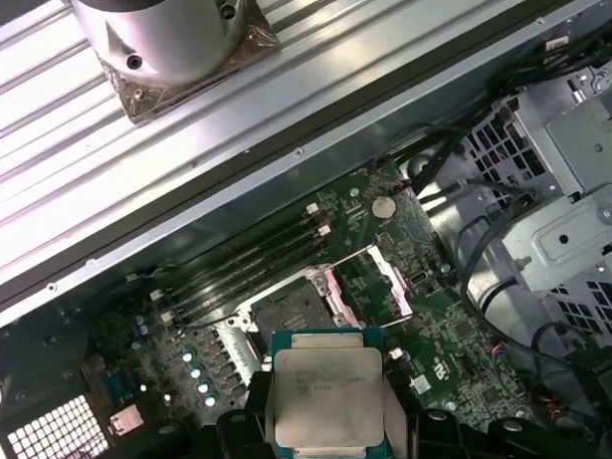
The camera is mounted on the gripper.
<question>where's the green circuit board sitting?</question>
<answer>inside an open metal computer case</answer>
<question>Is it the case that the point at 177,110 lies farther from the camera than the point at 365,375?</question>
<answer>yes</answer>
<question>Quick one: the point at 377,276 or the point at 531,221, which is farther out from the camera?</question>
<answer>the point at 377,276</answer>
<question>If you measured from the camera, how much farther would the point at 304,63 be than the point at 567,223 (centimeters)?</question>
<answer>approximately 12.2 cm</answer>
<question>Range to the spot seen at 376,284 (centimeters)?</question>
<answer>approximately 33.5 cm</answer>
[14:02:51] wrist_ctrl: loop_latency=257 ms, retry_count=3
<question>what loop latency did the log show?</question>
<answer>257 ms</answer>
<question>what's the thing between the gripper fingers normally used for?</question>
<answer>processing instructions in a computer</answer>
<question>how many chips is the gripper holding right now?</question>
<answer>It's holding one chip.</answer>
